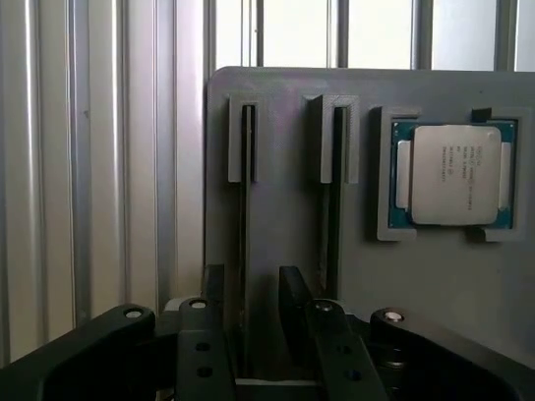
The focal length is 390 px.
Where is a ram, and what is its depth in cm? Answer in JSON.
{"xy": [245, 214], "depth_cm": 16.3}
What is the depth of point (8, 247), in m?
0.184
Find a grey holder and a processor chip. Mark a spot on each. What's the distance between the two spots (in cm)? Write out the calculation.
Grey holder: pixel (298, 225), depth ≈ 17.7 cm
Processor chip: pixel (450, 176), depth ≈ 16.2 cm
Offset across the image ≈ 6.5 cm
Depth offset = 17.7 - 16.2 = 1.5 cm
Straight-line distance = √(offset across the image² + depth offset²) = √(6.5² + 1.5²) = 6.7 cm
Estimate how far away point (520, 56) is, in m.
0.182
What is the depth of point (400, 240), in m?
0.166
